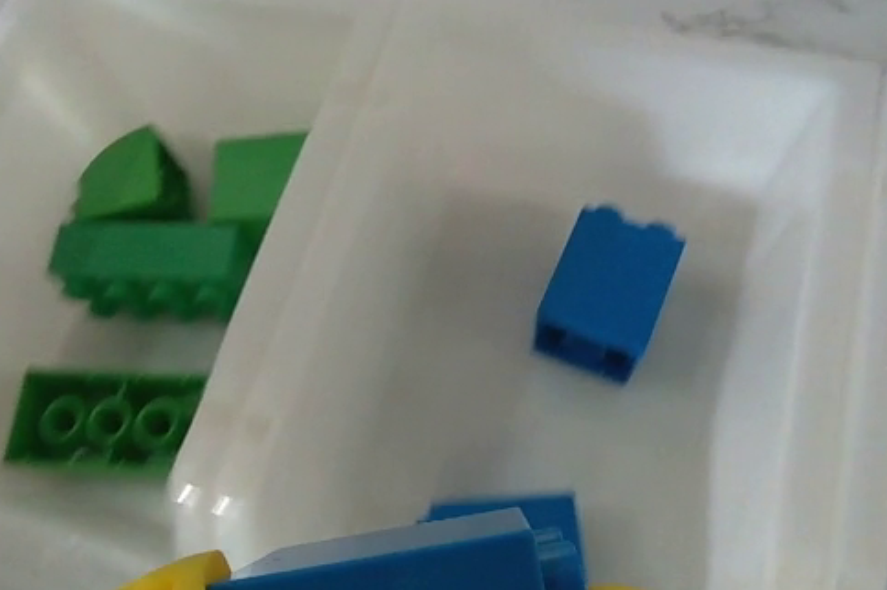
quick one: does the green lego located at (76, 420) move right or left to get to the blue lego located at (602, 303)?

right

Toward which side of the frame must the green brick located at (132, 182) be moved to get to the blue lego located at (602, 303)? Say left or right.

right

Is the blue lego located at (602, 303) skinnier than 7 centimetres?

yes

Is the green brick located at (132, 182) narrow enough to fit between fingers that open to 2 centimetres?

no

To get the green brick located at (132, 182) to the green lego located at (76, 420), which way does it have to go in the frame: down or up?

down

